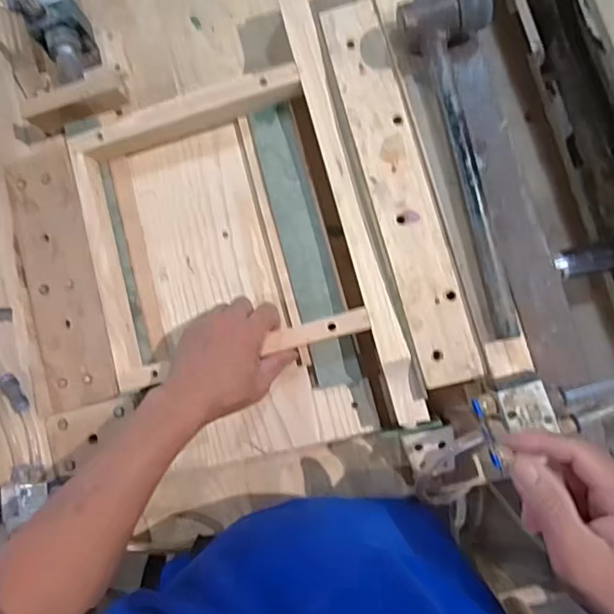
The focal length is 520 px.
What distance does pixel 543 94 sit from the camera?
0.599 m

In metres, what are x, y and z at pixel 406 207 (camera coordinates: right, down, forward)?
(0.097, -0.101, 0.530)

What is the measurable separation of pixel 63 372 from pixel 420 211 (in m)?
0.406

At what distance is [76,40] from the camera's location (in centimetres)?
57.4

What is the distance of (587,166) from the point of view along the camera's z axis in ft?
1.987

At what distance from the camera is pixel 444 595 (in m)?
0.380

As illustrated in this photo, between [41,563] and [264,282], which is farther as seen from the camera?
[264,282]

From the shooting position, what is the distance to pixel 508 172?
0.517 meters

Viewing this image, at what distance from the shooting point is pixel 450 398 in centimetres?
59.4

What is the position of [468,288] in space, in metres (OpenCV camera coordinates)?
(0.151, -0.020, 0.521)

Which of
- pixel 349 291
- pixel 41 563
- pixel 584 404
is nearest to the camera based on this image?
pixel 41 563

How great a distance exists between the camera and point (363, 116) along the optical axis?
1.741ft

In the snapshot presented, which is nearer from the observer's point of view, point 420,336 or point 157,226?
point 420,336

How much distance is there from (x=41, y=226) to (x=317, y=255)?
0.308 meters

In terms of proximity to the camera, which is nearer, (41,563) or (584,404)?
(41,563)

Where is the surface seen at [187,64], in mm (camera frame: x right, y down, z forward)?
(-148, -300, 615)

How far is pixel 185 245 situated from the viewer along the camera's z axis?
0.599 metres

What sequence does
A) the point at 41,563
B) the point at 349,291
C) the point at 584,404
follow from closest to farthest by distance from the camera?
the point at 41,563 → the point at 584,404 → the point at 349,291

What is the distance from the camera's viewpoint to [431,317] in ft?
1.725

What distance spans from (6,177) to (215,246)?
0.821 feet

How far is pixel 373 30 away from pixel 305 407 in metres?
0.405

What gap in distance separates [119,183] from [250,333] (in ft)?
0.817

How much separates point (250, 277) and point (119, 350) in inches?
6.47
